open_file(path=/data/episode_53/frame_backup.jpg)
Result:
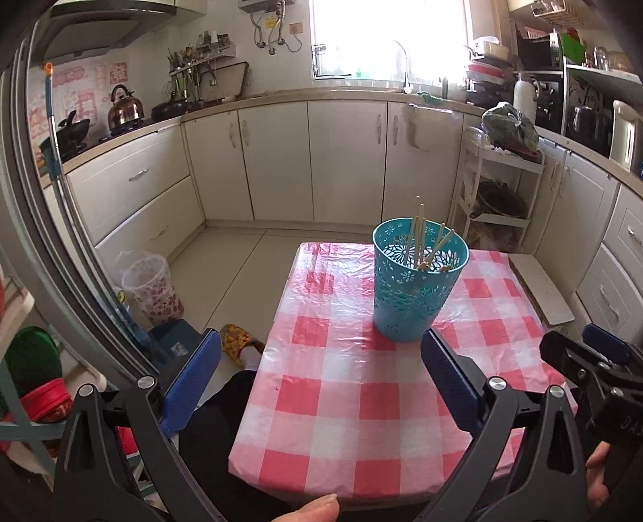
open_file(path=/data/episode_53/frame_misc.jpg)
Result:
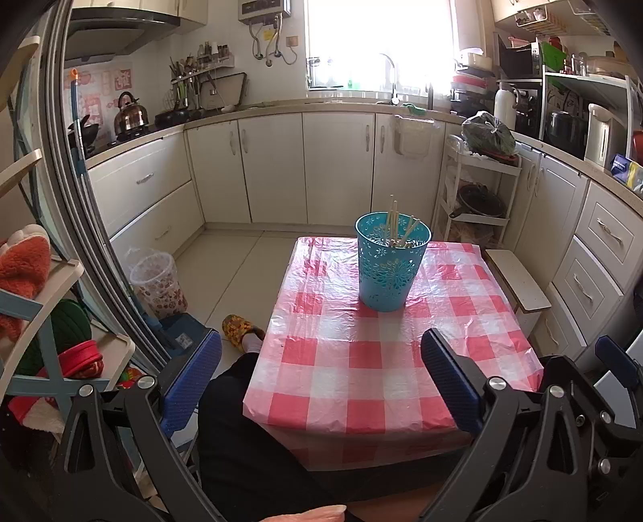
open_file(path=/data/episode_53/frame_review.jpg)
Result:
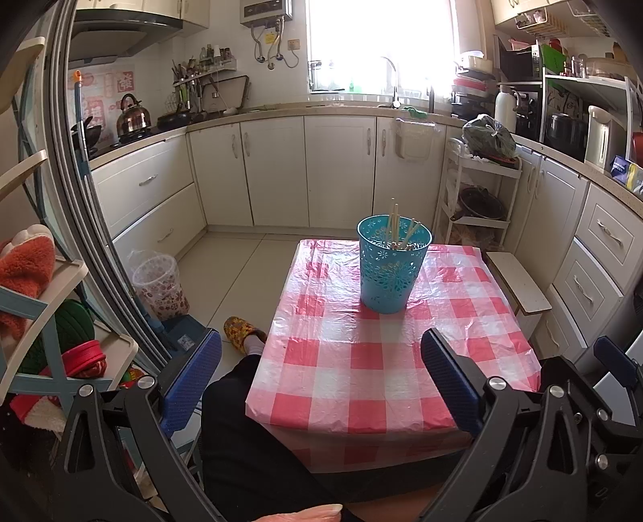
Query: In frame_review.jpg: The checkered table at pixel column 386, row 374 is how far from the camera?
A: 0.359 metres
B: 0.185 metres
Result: A
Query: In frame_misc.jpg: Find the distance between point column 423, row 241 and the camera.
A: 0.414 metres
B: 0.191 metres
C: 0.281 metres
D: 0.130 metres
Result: A
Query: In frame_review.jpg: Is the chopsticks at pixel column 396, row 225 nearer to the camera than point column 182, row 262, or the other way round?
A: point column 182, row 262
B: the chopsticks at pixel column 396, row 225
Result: B
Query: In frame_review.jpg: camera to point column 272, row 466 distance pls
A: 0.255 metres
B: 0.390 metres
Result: A
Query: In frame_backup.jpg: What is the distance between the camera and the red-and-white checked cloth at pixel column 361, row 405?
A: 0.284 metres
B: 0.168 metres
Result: A
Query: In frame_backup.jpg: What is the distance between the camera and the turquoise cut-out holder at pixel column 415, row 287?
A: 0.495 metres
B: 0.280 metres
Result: B
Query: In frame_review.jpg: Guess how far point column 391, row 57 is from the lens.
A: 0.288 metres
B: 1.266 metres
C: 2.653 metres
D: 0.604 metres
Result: B
